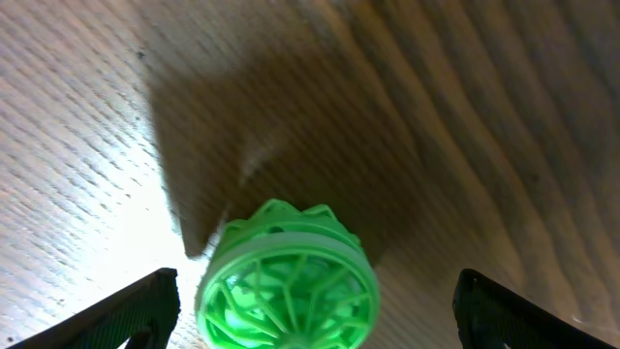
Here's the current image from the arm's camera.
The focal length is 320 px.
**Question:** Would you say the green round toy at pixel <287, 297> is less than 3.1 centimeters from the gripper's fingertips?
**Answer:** yes

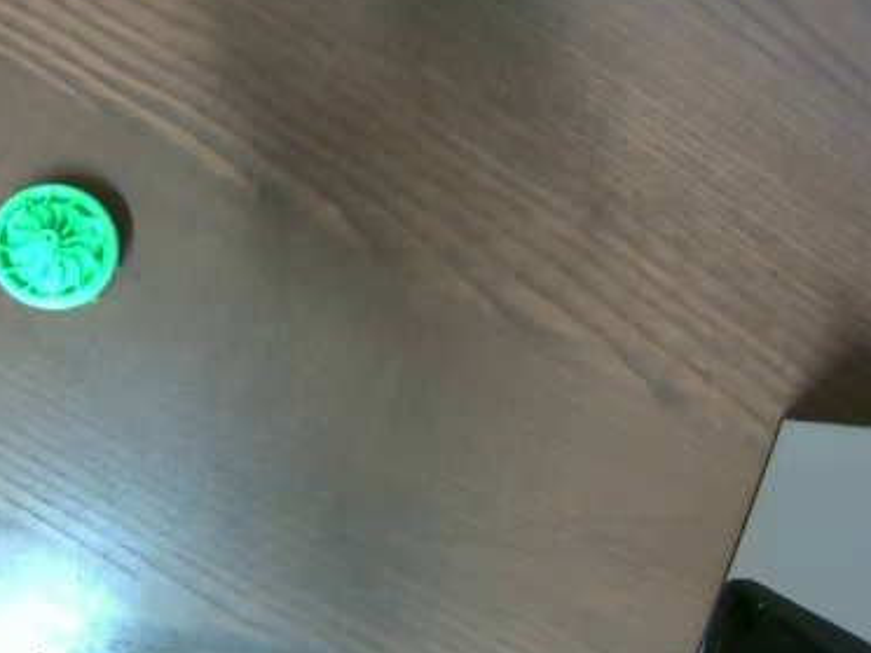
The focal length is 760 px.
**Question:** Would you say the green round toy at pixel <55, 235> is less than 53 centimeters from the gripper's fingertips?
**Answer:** yes

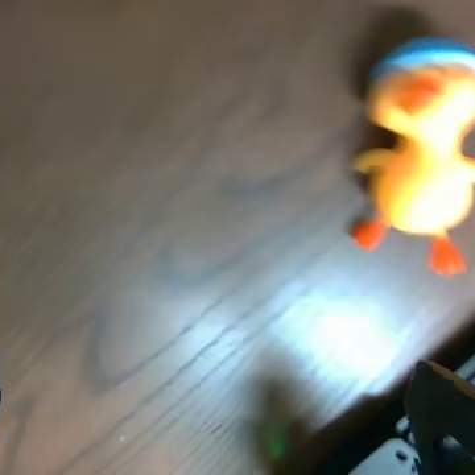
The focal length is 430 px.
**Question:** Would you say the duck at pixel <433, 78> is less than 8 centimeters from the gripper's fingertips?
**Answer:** no

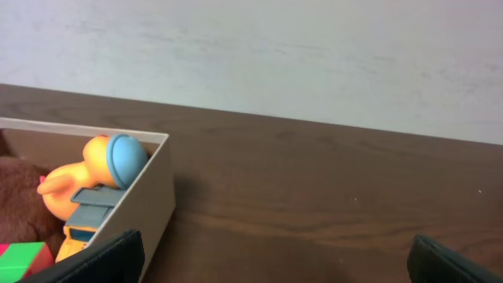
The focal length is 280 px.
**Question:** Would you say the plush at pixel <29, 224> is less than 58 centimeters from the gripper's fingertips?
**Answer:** yes

